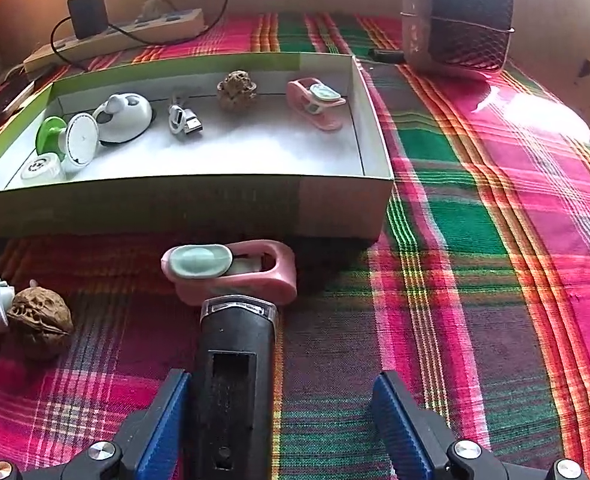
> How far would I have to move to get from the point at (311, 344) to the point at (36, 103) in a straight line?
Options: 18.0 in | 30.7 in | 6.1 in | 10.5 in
10.5 in
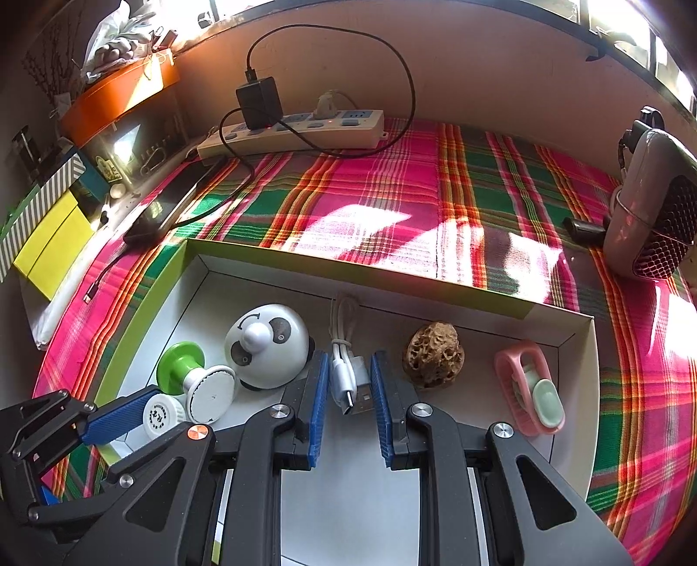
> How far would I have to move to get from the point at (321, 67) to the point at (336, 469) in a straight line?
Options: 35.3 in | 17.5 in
17.5 in
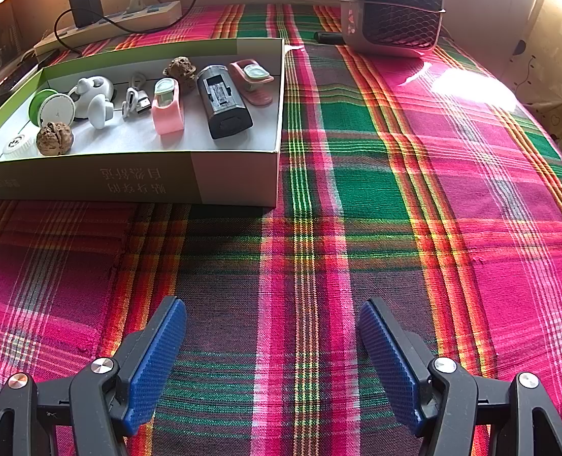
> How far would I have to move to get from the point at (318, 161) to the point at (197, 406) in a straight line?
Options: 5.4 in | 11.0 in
5.4 in
